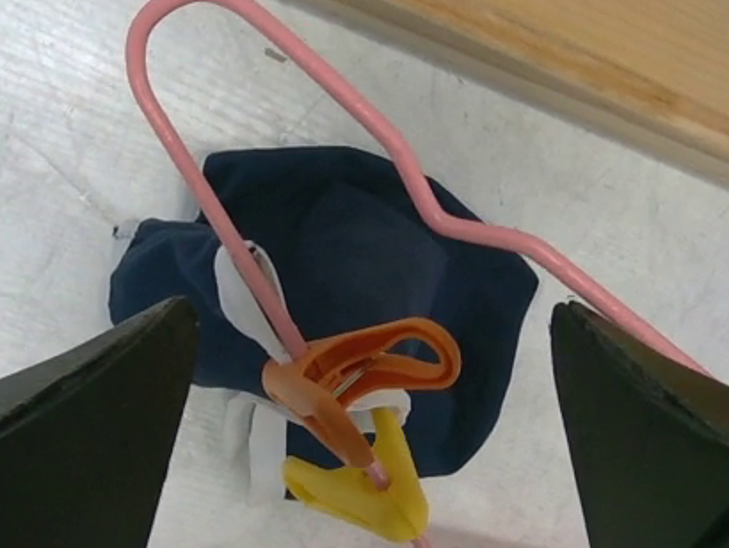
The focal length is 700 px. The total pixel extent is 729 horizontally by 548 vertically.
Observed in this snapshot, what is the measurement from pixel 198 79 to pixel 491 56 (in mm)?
131

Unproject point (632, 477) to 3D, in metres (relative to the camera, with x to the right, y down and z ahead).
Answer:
(0.038, 0.029, 0.098)

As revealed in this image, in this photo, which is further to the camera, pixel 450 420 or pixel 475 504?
pixel 475 504

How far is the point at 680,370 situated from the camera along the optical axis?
0.101m

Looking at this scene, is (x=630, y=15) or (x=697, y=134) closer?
(x=697, y=134)

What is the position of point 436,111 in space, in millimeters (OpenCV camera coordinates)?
(35, -80, 339)

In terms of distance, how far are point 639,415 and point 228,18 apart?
10.75 inches

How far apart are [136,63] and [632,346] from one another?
0.846 feet

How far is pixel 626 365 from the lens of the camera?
0.339 ft

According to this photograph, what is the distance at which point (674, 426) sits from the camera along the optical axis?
0.083 meters

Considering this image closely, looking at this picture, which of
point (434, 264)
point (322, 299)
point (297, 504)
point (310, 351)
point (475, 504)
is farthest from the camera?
point (475, 504)

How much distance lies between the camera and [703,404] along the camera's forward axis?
8.7 centimetres

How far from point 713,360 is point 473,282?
169mm

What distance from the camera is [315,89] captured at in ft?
1.063

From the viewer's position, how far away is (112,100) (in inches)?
11.98

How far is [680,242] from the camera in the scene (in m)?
0.381

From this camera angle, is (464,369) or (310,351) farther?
(464,369)

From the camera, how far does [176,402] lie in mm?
139

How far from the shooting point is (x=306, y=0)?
31.1 centimetres

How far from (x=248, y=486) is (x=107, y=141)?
17.1 centimetres

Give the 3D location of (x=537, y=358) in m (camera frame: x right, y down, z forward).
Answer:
(0.092, 0.044, 0.369)

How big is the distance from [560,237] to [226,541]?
224 millimetres

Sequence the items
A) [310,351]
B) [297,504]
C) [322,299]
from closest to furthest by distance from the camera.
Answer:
1. [310,351]
2. [322,299]
3. [297,504]
